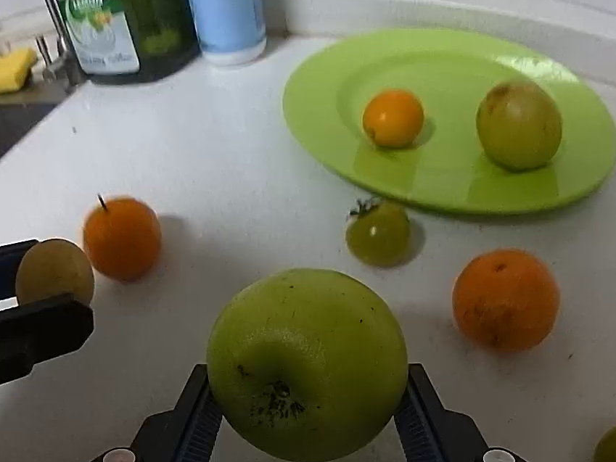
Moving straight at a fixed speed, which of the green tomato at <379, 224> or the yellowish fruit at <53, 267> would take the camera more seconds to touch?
the green tomato

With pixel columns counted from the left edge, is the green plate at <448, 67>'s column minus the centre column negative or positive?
positive

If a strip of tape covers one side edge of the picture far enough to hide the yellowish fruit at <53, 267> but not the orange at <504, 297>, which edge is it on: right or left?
left

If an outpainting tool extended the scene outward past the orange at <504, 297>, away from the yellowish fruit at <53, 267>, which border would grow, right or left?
right

